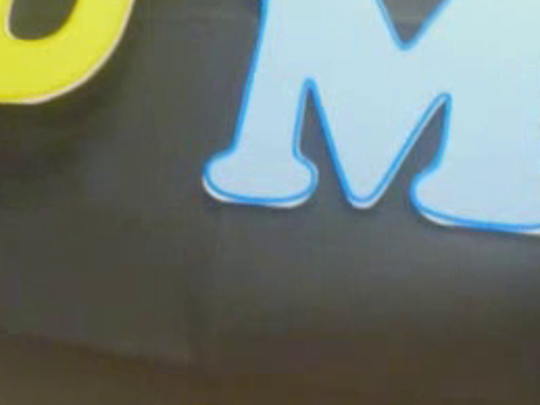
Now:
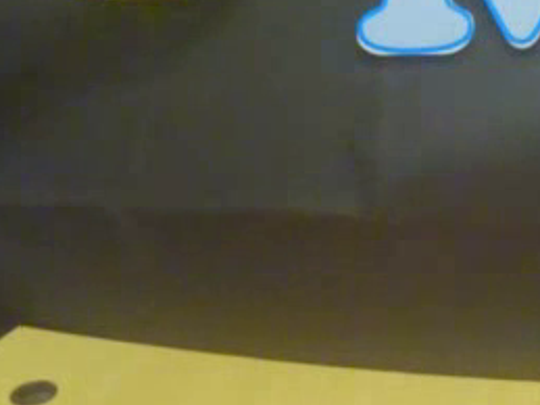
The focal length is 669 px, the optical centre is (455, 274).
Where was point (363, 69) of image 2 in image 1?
[206, 214]
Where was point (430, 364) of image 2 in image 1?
out of view
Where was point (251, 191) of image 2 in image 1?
[78, 323]
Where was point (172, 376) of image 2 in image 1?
out of view
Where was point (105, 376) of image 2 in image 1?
out of view
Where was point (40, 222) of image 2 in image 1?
out of view
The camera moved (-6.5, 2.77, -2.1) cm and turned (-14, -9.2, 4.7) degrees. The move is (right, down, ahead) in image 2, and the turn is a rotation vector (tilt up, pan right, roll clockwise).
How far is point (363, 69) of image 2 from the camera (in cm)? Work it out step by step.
Match in image 1: (206, 214)
Lens distortion: too large to triangulate
Depth by eye ≈ 60.5 cm
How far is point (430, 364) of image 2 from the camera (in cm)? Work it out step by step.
Match in image 1: out of view, so can't triangulate
Depth by eye ≈ 70.1 cm
